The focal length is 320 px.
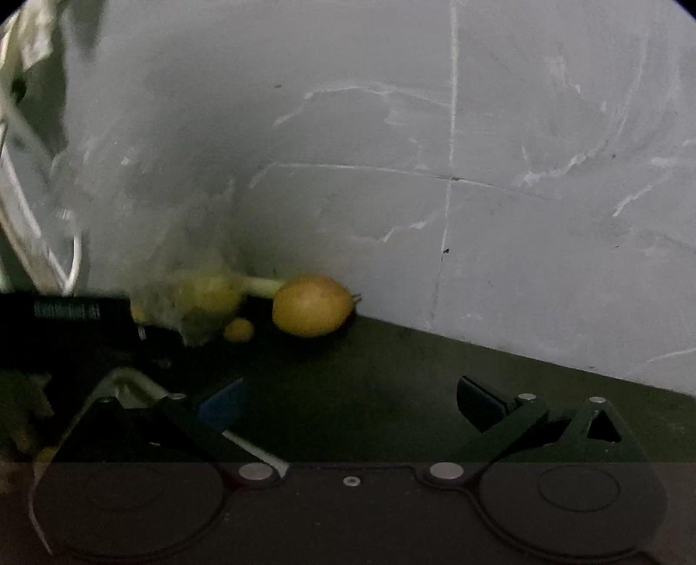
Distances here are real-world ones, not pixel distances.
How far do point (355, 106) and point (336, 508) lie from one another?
0.204 m

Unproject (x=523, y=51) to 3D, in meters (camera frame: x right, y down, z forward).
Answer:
(0.089, -0.129, 0.120)

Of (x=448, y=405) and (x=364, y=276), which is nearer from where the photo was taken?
(x=448, y=405)

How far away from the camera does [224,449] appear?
0.211 feet

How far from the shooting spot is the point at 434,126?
172 mm

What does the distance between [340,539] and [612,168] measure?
21.3cm

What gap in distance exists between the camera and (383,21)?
0.136m

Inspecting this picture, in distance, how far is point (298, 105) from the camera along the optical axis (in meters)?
0.193

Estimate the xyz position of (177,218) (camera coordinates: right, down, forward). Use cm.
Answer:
(-14.7, -6.5, 24.0)

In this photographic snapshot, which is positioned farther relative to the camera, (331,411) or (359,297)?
(359,297)

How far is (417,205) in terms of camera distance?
0.700 feet

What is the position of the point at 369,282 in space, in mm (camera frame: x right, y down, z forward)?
(12, -12, 278)

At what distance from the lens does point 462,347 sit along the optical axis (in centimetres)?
27.0

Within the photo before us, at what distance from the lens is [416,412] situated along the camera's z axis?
23.3 centimetres

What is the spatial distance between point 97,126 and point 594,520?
485 mm

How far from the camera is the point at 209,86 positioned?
7.84 inches

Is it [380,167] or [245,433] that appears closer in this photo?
[380,167]

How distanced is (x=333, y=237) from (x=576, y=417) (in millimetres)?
220

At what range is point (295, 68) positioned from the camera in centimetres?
17.4

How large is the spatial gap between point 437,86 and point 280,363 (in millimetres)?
237

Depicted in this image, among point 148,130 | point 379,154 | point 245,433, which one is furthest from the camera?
point 148,130

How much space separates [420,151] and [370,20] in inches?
3.50

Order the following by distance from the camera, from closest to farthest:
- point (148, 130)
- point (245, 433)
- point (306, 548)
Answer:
point (306, 548), point (245, 433), point (148, 130)
